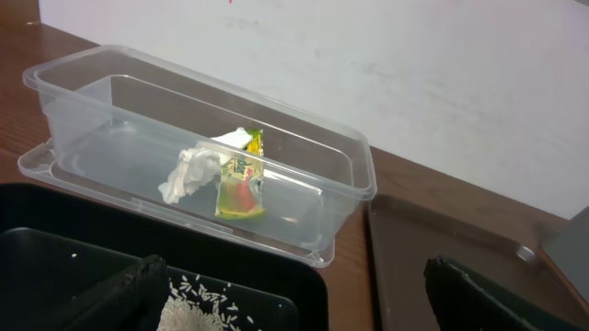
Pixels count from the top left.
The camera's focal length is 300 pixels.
How deep is the white tissue at <201, 161> relative to the fingertips, in the gripper's pointing direction? I need it in millimetres. Leave out the unit. 166
can u tell if the white tissue at <201, 161> is left or right of gripper left
